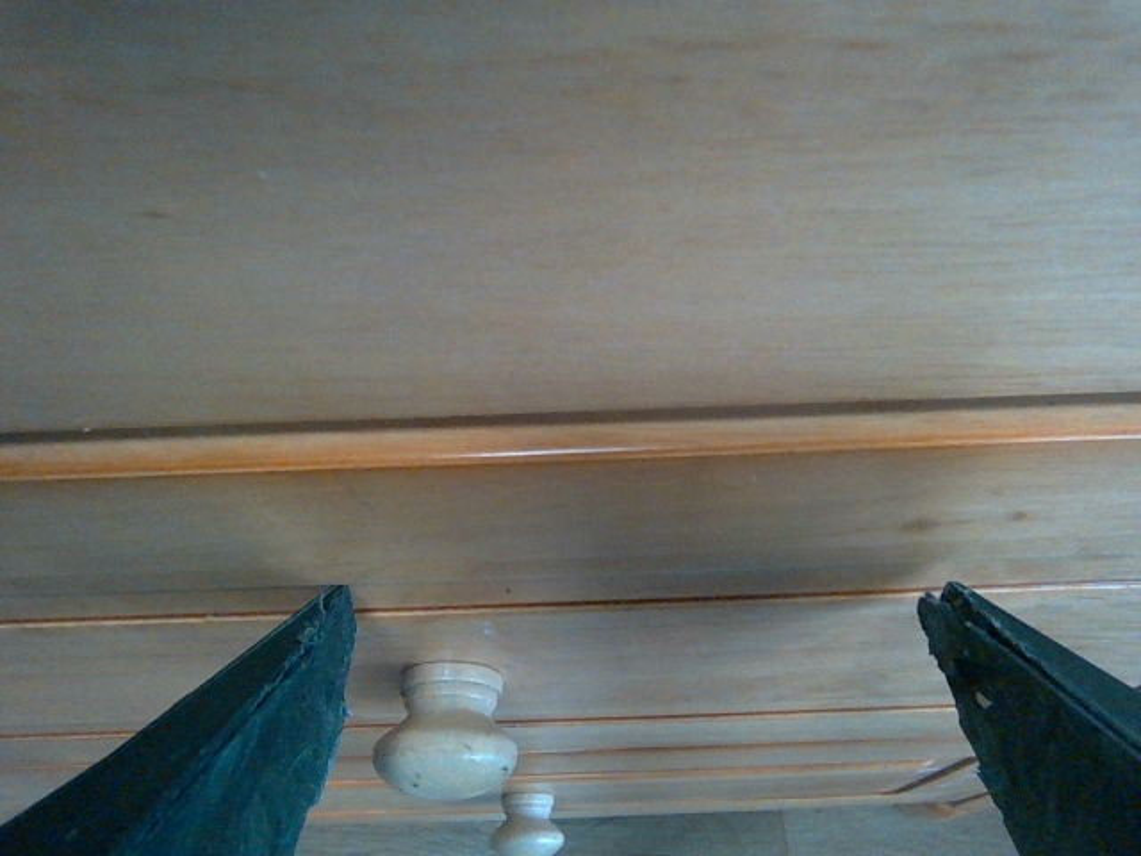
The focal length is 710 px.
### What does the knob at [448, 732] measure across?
0.019m.

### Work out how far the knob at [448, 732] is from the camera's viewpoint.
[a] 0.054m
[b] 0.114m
[b]

